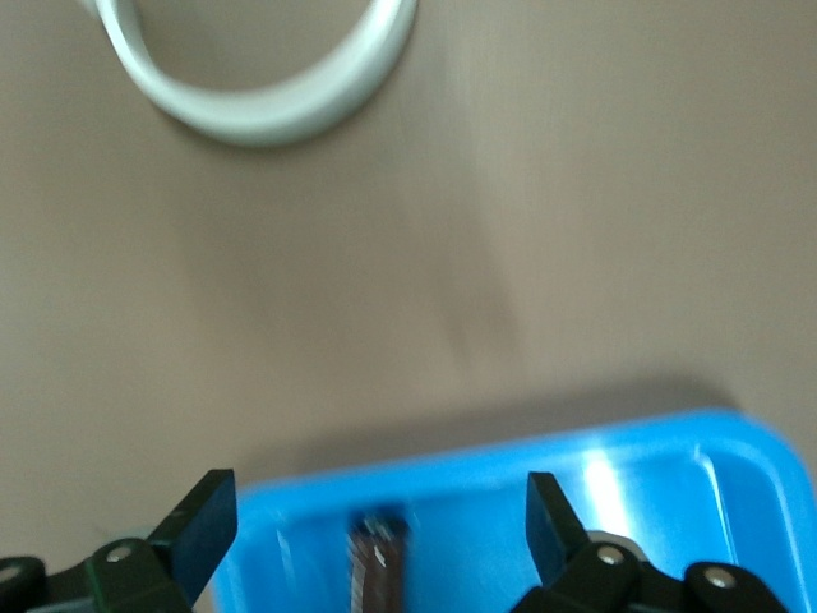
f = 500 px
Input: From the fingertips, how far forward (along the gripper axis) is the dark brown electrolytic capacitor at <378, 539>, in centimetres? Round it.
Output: Still 5 centimetres.
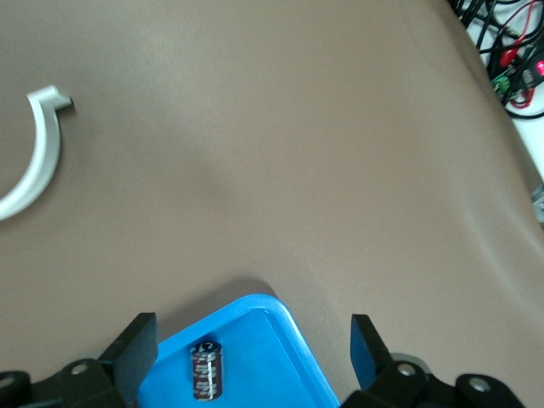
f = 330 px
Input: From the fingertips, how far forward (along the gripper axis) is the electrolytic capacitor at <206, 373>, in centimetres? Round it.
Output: Still 12 centimetres.
